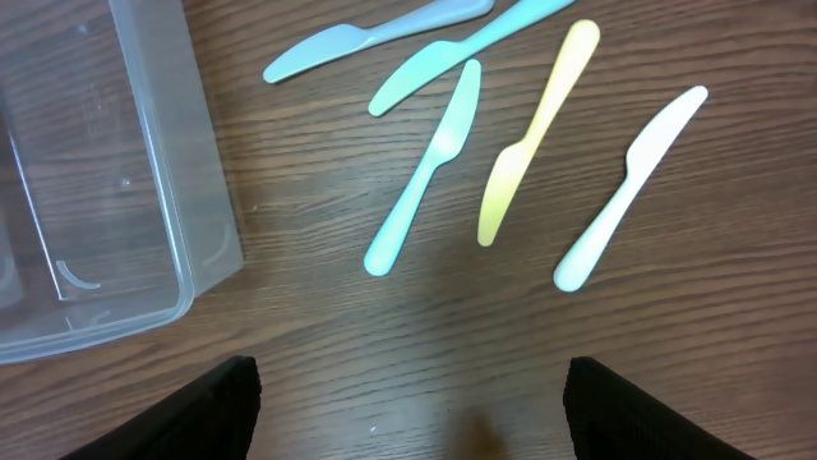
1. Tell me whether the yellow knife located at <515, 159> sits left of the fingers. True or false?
False
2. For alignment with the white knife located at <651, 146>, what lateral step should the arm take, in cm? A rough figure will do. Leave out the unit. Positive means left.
-18
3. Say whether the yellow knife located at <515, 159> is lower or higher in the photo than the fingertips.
Higher
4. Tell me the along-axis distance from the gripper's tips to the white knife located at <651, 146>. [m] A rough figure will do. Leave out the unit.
0.22
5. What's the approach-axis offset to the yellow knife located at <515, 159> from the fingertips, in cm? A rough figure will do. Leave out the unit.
22
